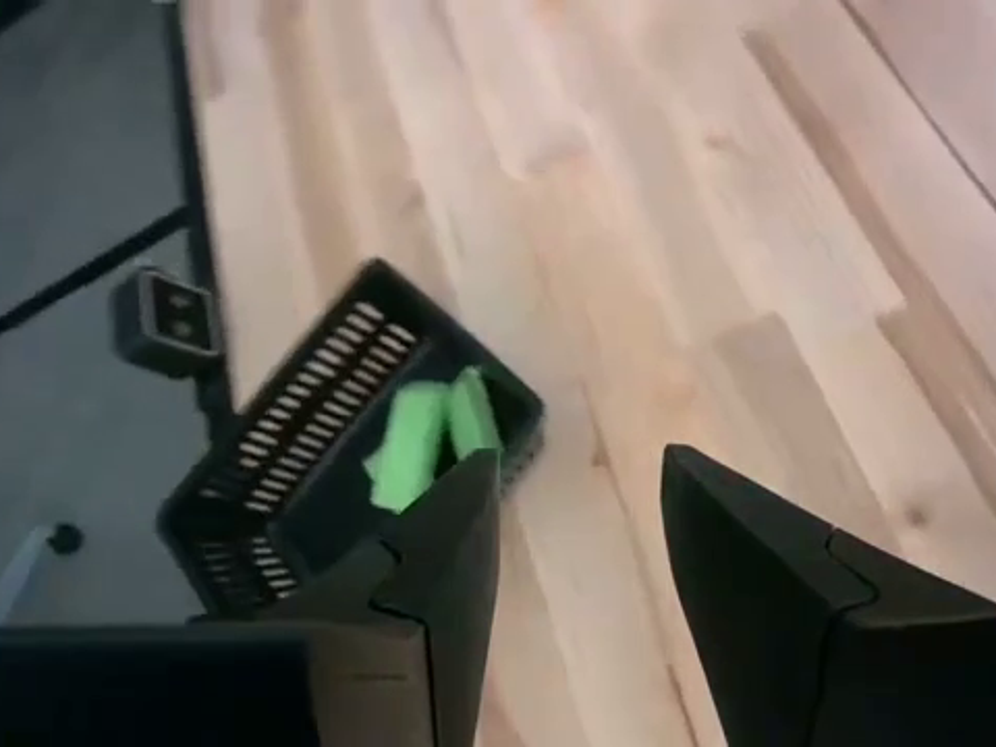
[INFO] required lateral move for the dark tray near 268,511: Left
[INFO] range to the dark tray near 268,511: 33.1 cm
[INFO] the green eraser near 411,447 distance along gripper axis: 17.1 cm
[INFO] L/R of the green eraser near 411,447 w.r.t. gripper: Left
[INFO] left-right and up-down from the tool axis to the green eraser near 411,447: Left: 6.3 cm, down: 8.1 cm
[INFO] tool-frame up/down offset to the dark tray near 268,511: Down: 12.6 cm
